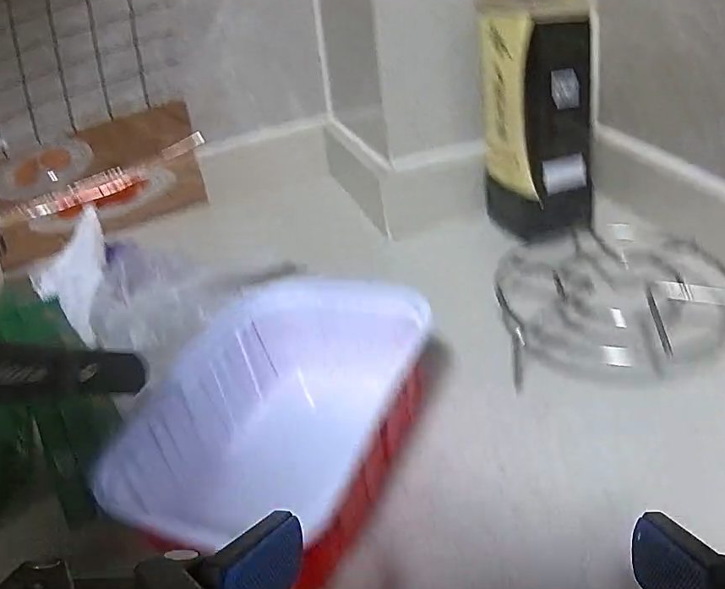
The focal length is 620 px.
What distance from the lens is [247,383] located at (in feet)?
1.152

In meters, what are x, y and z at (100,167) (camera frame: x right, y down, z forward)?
(-0.282, -0.139, 0.622)

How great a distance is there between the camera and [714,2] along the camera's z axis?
358mm

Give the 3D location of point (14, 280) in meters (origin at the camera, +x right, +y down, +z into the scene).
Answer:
(-0.370, -0.024, 0.594)

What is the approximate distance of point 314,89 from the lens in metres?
0.659

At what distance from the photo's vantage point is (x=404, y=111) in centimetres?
49.4

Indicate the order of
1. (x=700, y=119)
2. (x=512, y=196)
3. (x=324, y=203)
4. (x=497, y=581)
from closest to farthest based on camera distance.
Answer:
(x=497, y=581) < (x=700, y=119) < (x=512, y=196) < (x=324, y=203)

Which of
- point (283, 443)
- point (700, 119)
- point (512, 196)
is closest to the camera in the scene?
point (283, 443)

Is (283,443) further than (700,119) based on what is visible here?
No

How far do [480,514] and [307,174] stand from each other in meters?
0.487

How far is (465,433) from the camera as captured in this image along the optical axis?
12.51 inches

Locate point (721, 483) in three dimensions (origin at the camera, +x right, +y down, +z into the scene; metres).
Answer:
(0.171, 0.089, 0.256)

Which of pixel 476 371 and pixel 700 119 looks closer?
pixel 476 371

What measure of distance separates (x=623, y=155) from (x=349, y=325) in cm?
29.5

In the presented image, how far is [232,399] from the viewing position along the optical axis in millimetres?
341

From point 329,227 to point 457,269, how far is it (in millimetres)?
144

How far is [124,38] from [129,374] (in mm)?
457

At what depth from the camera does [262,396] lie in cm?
36.0

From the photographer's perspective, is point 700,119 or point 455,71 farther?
point 455,71

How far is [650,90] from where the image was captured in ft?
1.481

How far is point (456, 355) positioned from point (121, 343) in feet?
0.742

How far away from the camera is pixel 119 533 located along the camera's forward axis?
295mm
